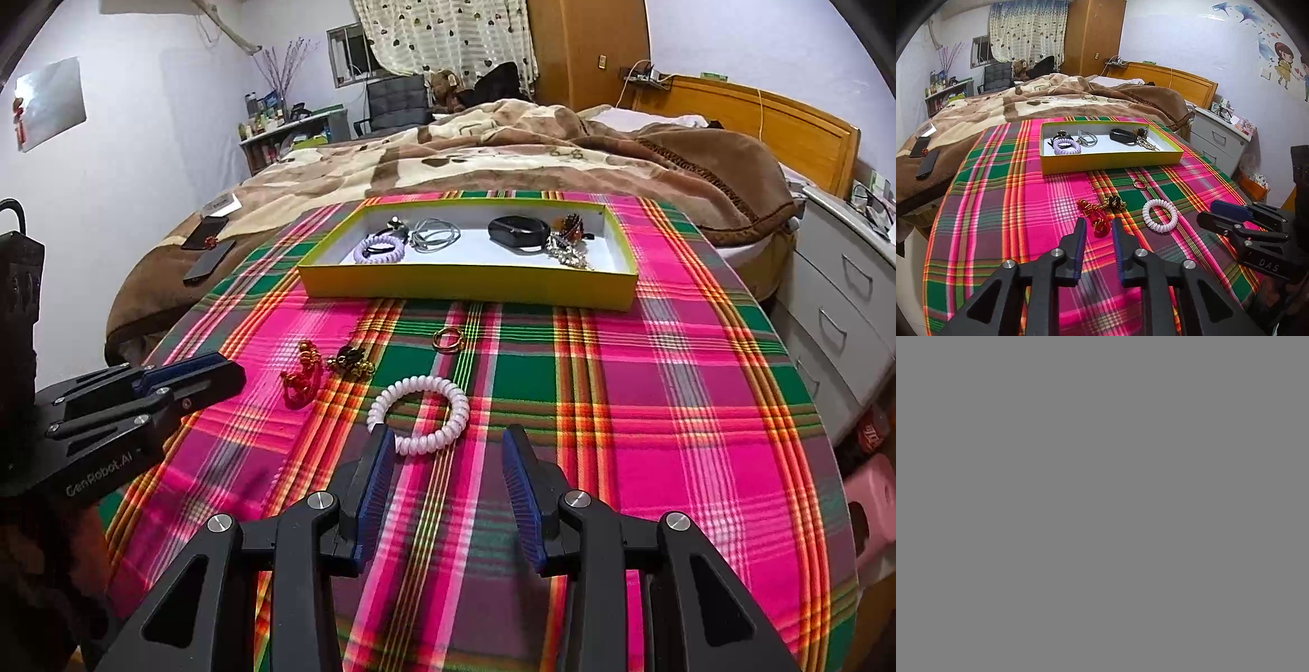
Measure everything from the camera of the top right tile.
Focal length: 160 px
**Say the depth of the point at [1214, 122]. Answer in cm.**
72.0 cm

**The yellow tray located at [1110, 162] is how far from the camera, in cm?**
25.9 cm

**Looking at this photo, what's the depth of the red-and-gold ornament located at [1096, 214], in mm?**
188 mm

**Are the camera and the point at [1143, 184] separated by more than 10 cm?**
Yes

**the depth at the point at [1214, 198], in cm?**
24.6 cm

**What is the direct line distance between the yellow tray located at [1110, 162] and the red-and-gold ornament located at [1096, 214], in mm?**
103 mm

